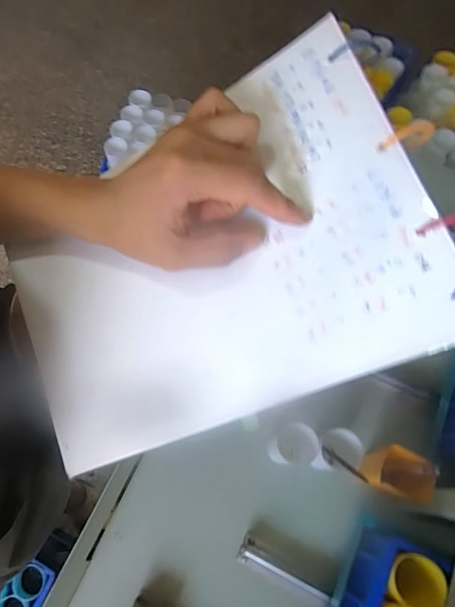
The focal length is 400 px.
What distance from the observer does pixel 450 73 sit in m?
1.150

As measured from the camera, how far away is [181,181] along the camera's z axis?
0.221m

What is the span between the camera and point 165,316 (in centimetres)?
28.2

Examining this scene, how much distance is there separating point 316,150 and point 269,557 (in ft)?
1.942

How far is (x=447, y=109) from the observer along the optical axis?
113.7 centimetres

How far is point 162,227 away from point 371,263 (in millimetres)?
122

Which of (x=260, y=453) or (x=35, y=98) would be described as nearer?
(x=260, y=453)

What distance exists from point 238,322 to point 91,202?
12.2 cm

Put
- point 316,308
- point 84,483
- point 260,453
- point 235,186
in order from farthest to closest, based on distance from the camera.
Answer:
point 84,483, point 260,453, point 316,308, point 235,186

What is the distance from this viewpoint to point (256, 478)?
26.04 inches

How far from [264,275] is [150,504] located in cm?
53.7

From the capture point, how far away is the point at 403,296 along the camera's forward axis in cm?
23.7

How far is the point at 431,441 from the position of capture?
696mm

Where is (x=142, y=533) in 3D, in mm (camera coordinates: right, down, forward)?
(-141, 375, 612)

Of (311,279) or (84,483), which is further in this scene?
(84,483)

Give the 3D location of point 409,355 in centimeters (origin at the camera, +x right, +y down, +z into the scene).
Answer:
(9.9, 3.0, 23.5)

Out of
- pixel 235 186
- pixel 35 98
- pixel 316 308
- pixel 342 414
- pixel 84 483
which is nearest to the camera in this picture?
pixel 235 186

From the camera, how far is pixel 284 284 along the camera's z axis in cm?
26.1

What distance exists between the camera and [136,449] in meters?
0.275

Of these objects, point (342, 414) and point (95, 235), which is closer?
point (95, 235)

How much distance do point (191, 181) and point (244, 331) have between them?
10.0 cm

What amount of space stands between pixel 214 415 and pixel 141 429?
0.056m

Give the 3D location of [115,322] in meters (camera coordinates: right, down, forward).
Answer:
(-0.086, 0.015, 0.292)
